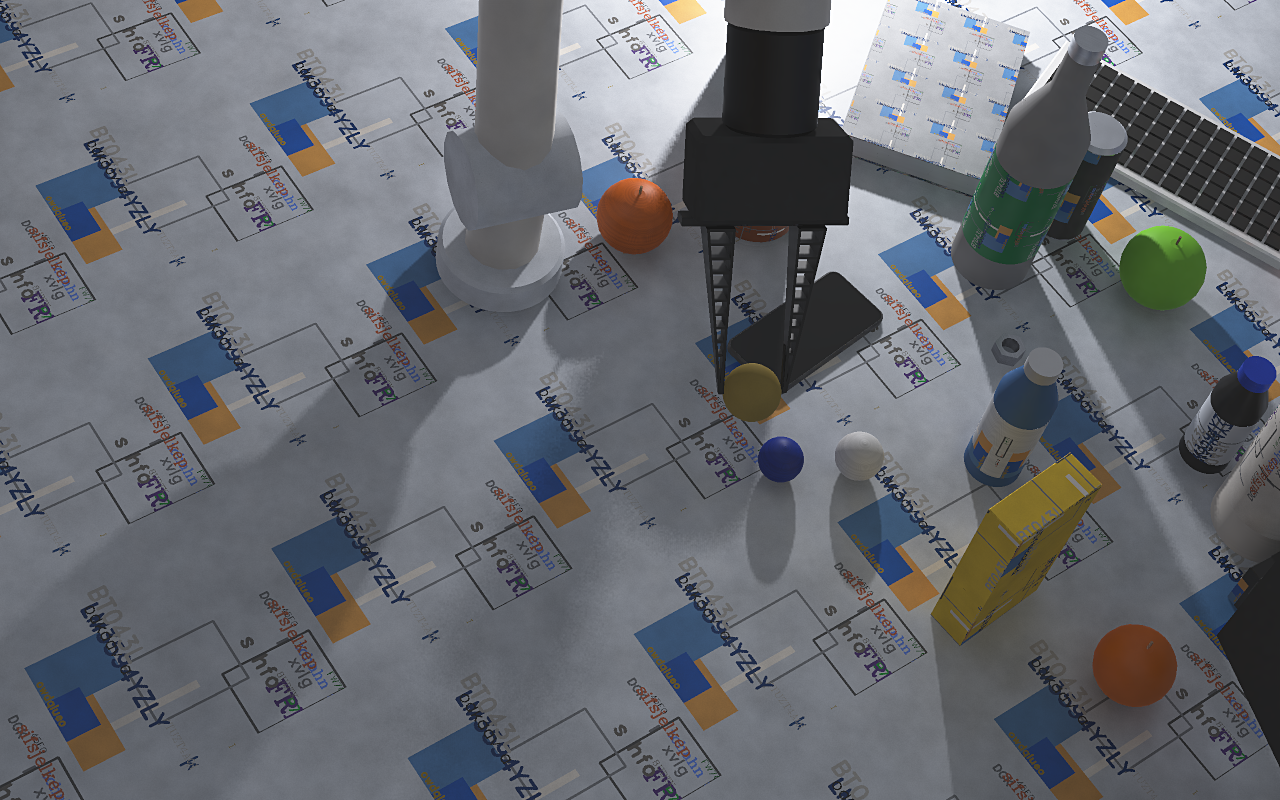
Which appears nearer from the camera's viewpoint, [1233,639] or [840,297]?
[1233,639]

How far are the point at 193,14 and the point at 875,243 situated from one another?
0.692 m

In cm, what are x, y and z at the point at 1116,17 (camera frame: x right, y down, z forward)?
(50.3, -40.4, 222.4)

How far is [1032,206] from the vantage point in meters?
1.887

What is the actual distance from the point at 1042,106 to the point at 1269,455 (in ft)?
1.162

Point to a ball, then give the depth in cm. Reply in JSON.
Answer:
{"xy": [859, 456], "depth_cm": 181.3}

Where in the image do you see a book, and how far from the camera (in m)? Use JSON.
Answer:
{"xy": [935, 92], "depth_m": 2.084}

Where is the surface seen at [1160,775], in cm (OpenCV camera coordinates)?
(42.7, 30.8, 172.7)

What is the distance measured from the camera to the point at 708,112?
206.2cm

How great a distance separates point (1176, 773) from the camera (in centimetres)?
173.1

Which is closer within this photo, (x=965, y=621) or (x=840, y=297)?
(x=965, y=621)

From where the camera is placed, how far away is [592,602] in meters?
1.739

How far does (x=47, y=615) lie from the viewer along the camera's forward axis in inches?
65.37

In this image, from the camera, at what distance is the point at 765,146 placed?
52.48 inches

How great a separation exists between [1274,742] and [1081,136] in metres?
0.540

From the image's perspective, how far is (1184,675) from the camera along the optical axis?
5.854 ft

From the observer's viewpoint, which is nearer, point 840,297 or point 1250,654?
point 1250,654

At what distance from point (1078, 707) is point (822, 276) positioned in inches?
18.39

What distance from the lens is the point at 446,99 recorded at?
6.633 feet
